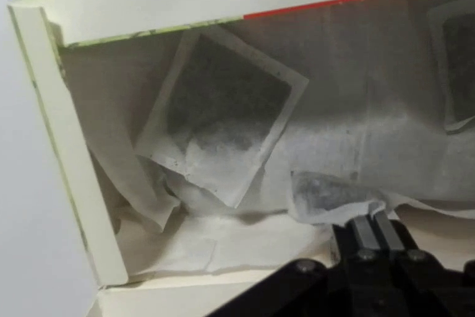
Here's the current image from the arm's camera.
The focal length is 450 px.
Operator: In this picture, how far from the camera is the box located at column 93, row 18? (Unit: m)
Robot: I'd say 0.164 meters.
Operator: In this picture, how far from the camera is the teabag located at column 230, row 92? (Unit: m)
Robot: I'd say 0.219 meters.
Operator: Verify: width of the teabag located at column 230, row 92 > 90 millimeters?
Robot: nope
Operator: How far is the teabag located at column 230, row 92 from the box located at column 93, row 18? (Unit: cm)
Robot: Around 7.1 centimeters.
